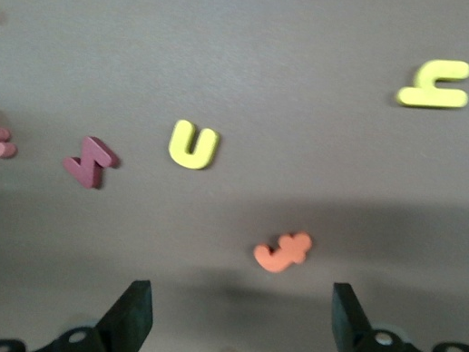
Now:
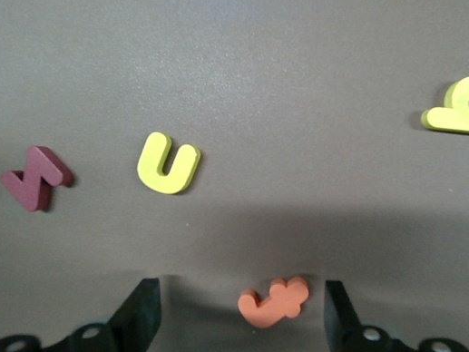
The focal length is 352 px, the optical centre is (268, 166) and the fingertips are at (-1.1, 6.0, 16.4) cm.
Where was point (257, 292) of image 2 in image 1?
[269, 245]
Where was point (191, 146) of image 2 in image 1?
[211, 130]
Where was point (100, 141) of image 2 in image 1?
[138, 130]
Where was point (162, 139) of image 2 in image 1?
[188, 125]
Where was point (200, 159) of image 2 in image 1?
[218, 140]
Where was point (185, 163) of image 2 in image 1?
[207, 144]
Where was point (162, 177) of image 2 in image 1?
[189, 155]
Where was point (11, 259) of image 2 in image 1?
[74, 228]
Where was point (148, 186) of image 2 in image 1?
[178, 163]
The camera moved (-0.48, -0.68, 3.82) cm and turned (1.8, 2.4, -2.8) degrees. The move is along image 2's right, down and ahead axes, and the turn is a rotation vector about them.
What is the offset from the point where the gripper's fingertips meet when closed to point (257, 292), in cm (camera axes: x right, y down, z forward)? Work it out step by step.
In image 1: (269, 245)
Lens distortion: small
Without the rotation = (269, 245) rotated by (-1.8, -2.4, 2.8) degrees = (250, 256)
Parallax in y = 256 − 292 = -36 px
Pixels from centre = 256 − 166 = 90 px
Depth = (focal length × move down − pixels from centre × move ahead) / parallax = (352 × (-0.68) − 90 × 3.82) / (-36) = (-239.36 − 343.8) / (-36) = -583.16 / (-36) = 16.2 cm
Right of the camera = (x − centre x) × depth / focal length = (257 − 268) × 16.2 / 352 = -0.5 cm
Down from the camera = (y − centre y) × depth / focal length = (292 − 166) × 16.2 / 352 = 5.8 cm
From the fingertips = (right, down, depth) − fingertips = (-0.5, 5.8, 16.2) − (-1.1, 6.0, 16.4) = (0.6, -0.2, -0.2) cm
Between the fingers? yes
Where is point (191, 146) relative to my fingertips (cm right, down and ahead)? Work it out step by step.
In image 1: (211, 130)
Lens distortion: small
Without the rotation = (211, 130) rotated by (-1.8, -2.4, 2.8) degrees = (198, 138)
Parallax in y = 138 − 146 = -8 px, too small to triangulate
Estimated depth ≈ 15.3 cm
Right of the camera = (x − centre x) × depth / focal length = (191 − 268) × 15.3 / 352 = -3.3 cm
Down from the camera = (y − centre y) × depth / focal length = (146 − 166) × 15.3 / 352 = -0.9 cm
From the fingertips = (right, down, depth) − fingertips = (-3.3, -0.9, 15.3) − (-1.1, 6.0, 16.4) = (-2.2, -6.9, -1.1) cm
Between the fingers? no
